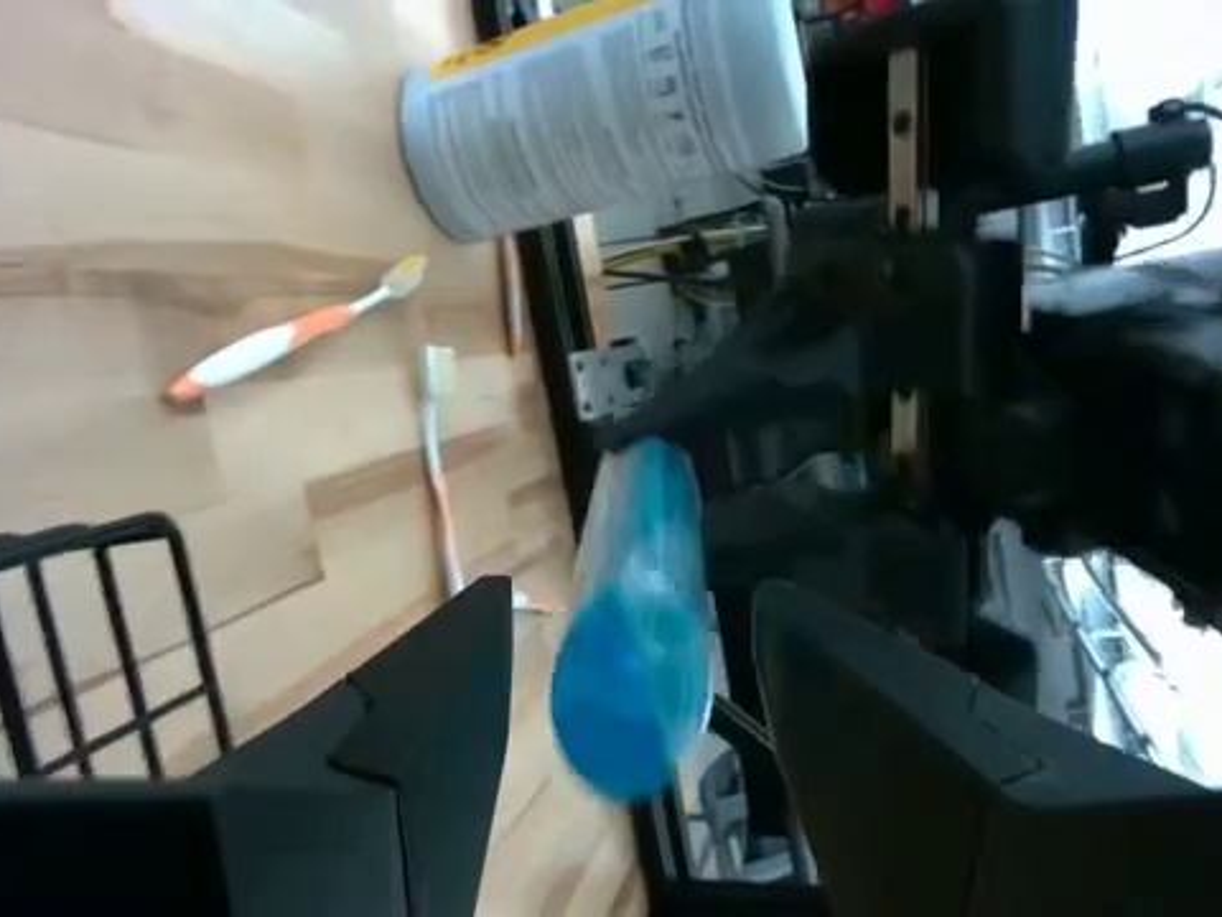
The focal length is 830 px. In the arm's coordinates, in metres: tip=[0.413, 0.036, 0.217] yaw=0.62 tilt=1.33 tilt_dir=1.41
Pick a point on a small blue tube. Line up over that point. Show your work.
Small blue tube: pixel (635, 653)
Spot straight below the gripper: (628, 608)
Offset right in the image ≈ 0.001 m
Offset up in the image ≈ -0.006 m
Image right, in the arm's axes = (cos(yaw), sin(yaw)) = (cos(0.62), sin(0.62)) = (0.814, 0.581)
Image up, in the arm's axes = (-sin(yaw), cos(yaw)) = (-0.581, 0.814)
Move = offset right · image right + offset up · image up = 0.001 · (0.814, 0.581) + (-0.006) · (-0.581, 0.814) = (0.004, -0.004) m
Goal = tip + move = (0.413, 0.036) + (0.004, -0.004) = (0.417, 0.032) m
Length of the move = √(0.004² + (-0.004)²) = 0.006 m
Lined up before moving (within 0.02 m)? 0.006 < 0.02, so yes
